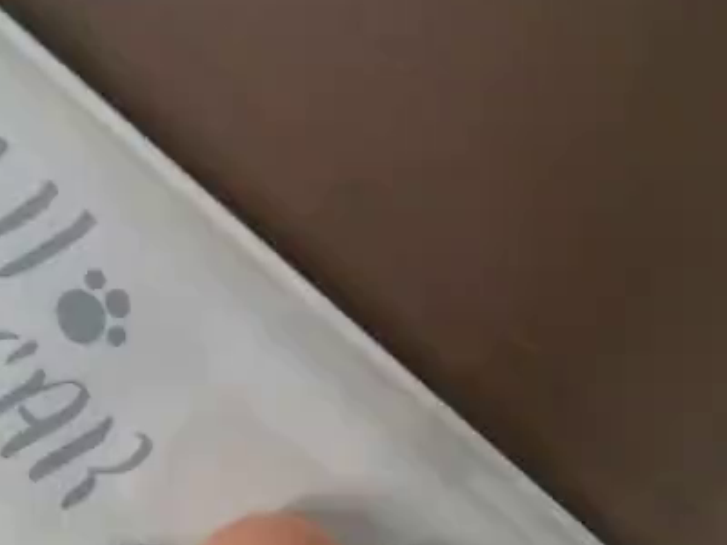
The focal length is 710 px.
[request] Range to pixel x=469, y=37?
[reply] 16.6 centimeters.
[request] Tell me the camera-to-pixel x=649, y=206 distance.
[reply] About 17.3 centimeters.
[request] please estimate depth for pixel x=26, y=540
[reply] Roughly 14.3 centimeters.
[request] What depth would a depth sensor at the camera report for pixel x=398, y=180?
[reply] I'd say 16.3 centimeters.
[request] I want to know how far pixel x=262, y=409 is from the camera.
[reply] Roughly 15.3 centimeters from the viewpoint.
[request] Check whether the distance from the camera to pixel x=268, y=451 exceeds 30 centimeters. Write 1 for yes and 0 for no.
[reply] 0
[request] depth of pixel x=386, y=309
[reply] Depth: 16.2 centimeters.
